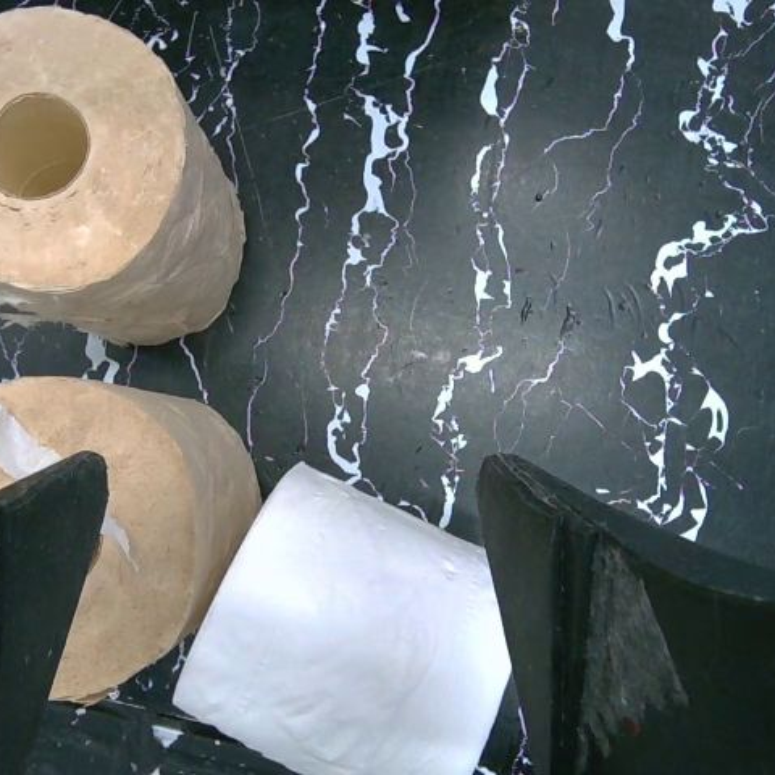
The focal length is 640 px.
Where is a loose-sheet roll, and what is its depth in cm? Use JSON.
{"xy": [347, 654], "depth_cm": 20.8}
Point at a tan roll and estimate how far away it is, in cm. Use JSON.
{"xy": [183, 480], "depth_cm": 21.3}
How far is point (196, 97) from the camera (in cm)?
33.6
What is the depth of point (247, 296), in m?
0.33
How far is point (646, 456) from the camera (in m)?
0.30
